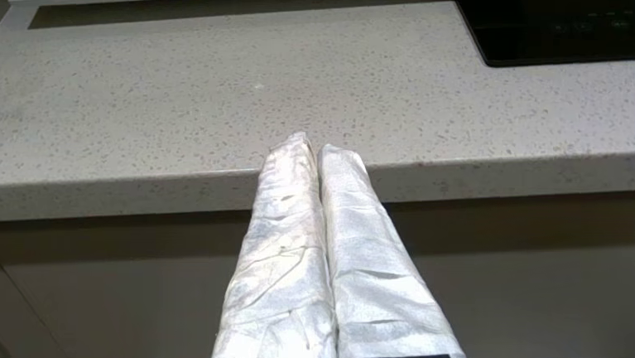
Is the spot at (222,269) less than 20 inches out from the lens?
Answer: Yes.
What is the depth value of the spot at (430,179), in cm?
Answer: Approx. 37.2 centimeters.
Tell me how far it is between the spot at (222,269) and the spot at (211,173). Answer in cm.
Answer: Approx. 11.2 centimeters.
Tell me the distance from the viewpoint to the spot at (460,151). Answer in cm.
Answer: Approx. 37.0 centimeters.
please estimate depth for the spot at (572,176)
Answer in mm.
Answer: Approx. 376 millimeters.
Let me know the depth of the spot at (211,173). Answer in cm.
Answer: Approx. 35.9 centimeters.
